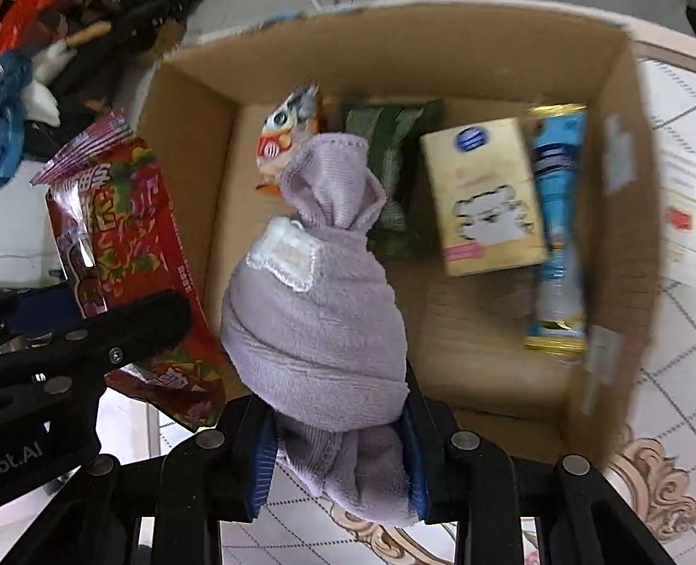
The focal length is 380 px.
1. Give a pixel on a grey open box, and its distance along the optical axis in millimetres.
I don't see the grey open box anywhere in the frame.
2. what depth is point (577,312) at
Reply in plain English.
Point (577,312) has a depth from the camera of 211 millimeters.
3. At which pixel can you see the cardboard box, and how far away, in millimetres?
(637,199), 154 millimeters
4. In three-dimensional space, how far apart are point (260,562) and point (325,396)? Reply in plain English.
The segment joining point (260,562) and point (325,396) has a length of 409 millimeters.
